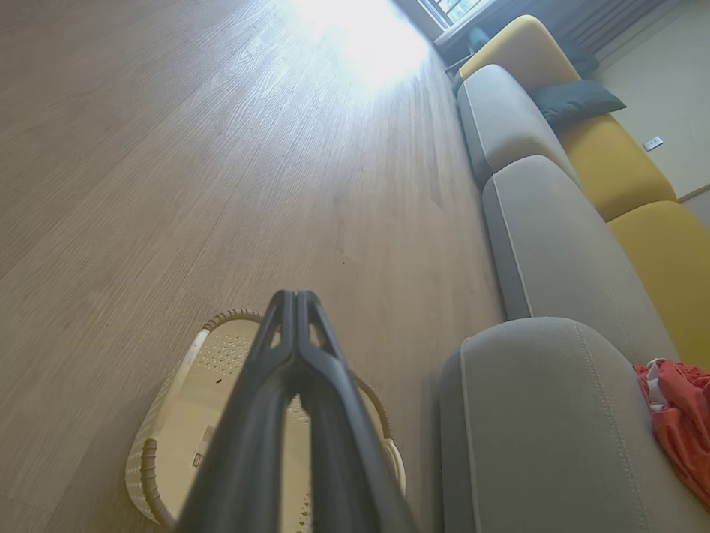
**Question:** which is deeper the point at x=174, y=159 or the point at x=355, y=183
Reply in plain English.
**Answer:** The point at x=355, y=183.

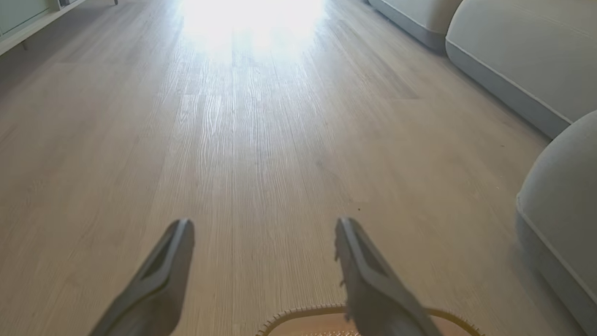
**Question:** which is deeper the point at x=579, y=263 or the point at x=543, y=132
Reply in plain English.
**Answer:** The point at x=543, y=132.

